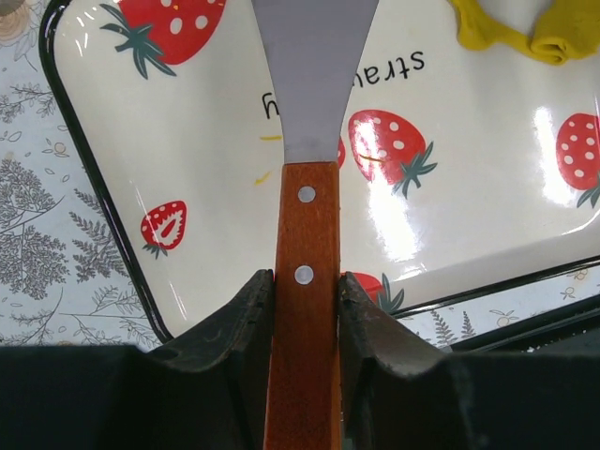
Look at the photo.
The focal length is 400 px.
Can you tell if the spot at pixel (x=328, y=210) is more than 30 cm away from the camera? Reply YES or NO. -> NO
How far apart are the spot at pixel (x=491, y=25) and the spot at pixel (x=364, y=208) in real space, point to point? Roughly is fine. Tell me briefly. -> Approximately 14 cm.
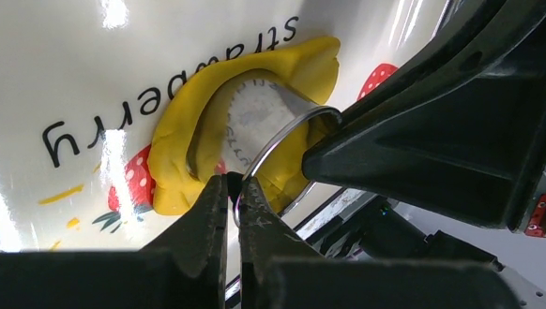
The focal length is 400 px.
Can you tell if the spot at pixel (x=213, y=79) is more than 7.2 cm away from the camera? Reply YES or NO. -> YES
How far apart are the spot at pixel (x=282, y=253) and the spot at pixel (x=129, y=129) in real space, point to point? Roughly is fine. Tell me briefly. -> Approximately 8 cm.
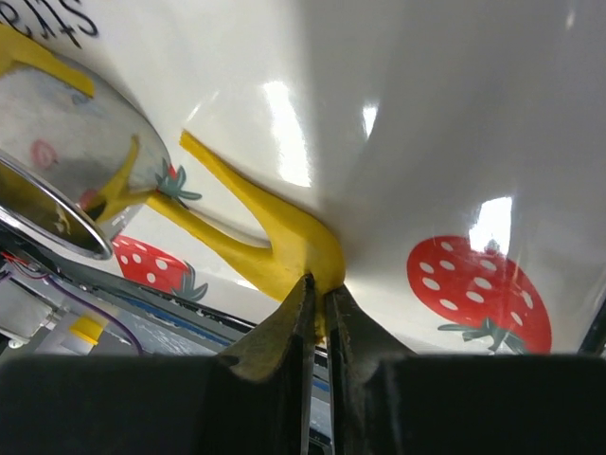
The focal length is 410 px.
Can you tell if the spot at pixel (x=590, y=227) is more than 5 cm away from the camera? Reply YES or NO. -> YES
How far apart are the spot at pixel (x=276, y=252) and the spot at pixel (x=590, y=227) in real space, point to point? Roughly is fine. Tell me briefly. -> Approximately 10 cm.
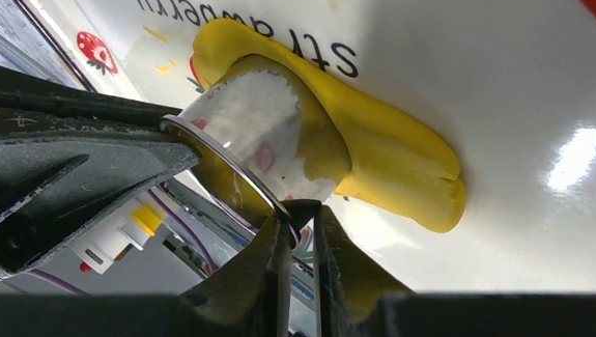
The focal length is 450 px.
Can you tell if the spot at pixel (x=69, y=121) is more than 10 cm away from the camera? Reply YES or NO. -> YES
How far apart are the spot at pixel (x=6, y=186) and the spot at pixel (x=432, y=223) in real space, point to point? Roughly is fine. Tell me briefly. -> Approximately 14 cm.
